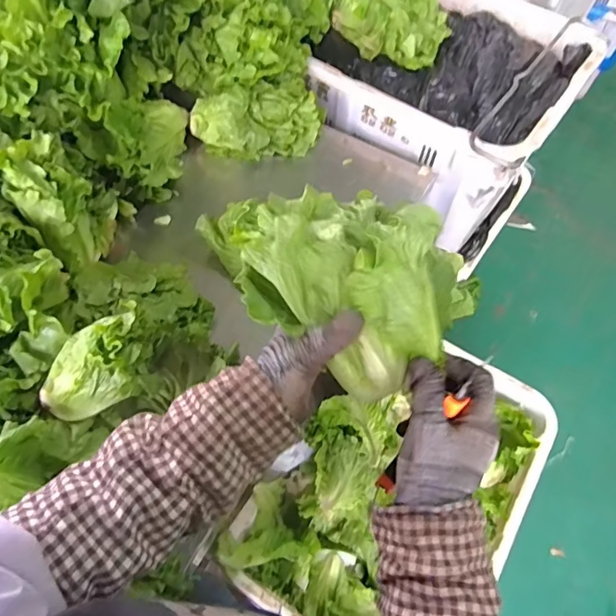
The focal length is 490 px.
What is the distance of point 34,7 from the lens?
58.9 cm

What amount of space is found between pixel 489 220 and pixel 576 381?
0.686 m

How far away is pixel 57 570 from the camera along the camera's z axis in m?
0.311

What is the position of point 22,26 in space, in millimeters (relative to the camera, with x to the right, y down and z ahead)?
(-342, -338, 585)

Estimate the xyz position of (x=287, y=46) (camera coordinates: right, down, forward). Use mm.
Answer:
(-33, -425, 795)

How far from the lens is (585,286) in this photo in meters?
1.751

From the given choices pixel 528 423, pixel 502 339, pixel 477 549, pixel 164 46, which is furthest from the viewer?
pixel 502 339

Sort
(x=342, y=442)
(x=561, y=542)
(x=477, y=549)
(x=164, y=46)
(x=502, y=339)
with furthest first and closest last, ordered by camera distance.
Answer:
(x=502, y=339) → (x=561, y=542) → (x=342, y=442) → (x=164, y=46) → (x=477, y=549)

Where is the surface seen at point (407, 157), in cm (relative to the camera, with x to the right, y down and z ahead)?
(18.7, -28.3, 92.2)

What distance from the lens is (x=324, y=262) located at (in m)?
0.399

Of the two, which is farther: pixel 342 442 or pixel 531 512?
pixel 531 512

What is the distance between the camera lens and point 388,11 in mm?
892

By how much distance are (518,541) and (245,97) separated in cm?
132.8

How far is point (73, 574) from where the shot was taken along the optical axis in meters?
0.312

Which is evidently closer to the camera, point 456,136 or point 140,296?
point 140,296

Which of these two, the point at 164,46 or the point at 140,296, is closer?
the point at 140,296

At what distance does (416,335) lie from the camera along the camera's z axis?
1.218ft

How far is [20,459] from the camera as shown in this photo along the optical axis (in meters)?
0.461

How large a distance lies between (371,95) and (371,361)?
2.121 feet

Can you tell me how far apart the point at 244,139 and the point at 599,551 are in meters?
1.381

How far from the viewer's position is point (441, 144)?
0.862m

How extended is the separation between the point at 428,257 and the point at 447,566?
24.2 centimetres

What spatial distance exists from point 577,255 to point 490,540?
4.038ft
